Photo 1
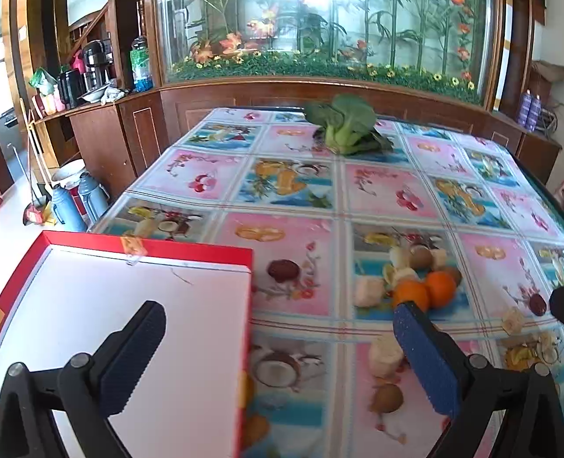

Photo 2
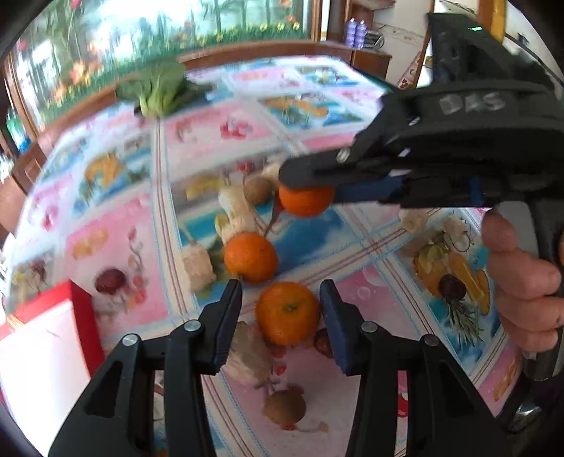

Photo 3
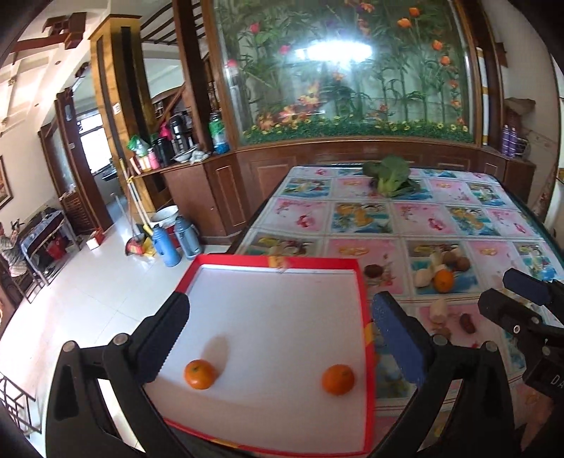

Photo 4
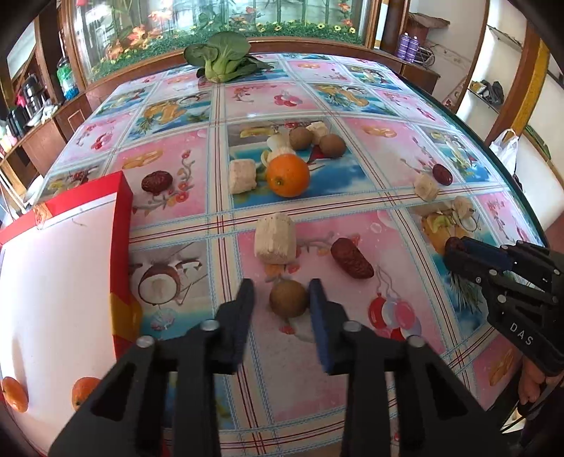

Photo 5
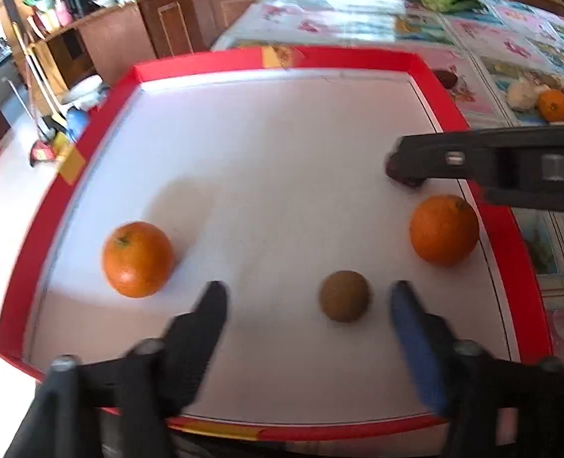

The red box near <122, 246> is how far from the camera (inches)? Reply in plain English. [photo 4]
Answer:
That's 4.8 in.
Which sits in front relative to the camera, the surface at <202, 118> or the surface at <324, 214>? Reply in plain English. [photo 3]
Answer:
Should be the surface at <324, 214>.
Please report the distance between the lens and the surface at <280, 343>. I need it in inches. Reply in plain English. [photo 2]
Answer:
I'd estimate 4.0 in.
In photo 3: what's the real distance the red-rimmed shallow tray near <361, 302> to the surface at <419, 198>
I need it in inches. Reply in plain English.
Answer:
14.2 in or so.
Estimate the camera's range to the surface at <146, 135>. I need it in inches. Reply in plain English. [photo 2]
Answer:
That's 9.6 in.
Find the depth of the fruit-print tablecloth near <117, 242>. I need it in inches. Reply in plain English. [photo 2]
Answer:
Estimated at 5.9 in.
